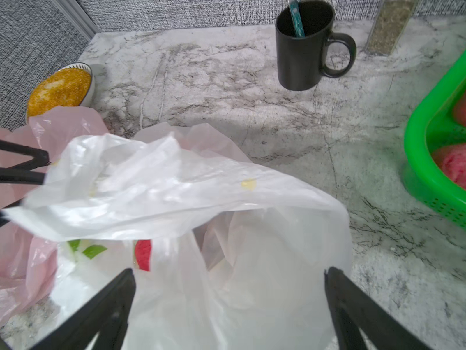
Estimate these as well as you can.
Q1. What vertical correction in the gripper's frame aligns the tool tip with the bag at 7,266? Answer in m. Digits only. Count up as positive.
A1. -0.179

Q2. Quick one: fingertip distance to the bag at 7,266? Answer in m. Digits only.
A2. 0.423

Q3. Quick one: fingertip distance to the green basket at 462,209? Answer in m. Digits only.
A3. 0.215

